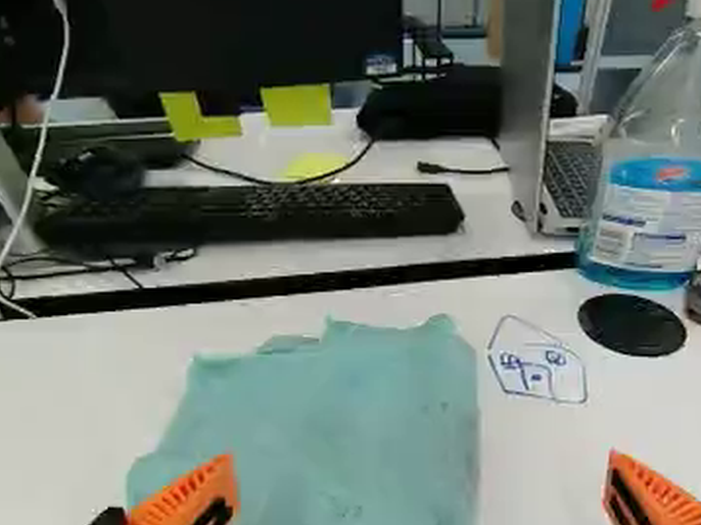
3D dist the spot at (478, 330) to the small blue drawing at (537, 361) ... 6 cm.
3D dist the keyboard at (249, 212) to the green towel at (339, 510) ... 37 cm.
3D dist the black disc at (633, 324) to the spray bottle at (668, 130) ... 16 cm.
3D dist the spot at (212, 20) to the spot at (441, 302) ... 35 cm.
3D dist the spot at (165, 91) to the spot at (343, 322) ... 31 cm.
